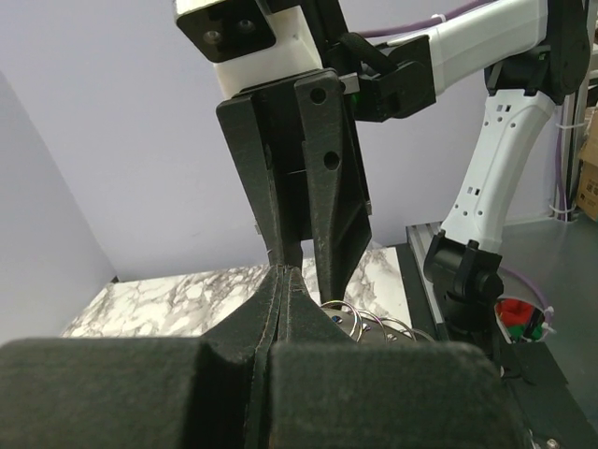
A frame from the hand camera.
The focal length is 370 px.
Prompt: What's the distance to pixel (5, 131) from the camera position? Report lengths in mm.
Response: 709 mm or so.

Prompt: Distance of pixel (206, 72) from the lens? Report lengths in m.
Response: I'd say 0.688 m.

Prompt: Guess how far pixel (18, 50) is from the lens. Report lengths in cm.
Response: Roughly 70.4 cm.

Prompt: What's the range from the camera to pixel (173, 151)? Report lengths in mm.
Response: It's about 774 mm away.

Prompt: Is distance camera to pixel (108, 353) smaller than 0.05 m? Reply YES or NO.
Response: YES.

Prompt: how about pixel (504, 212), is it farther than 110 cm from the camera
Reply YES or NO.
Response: NO.

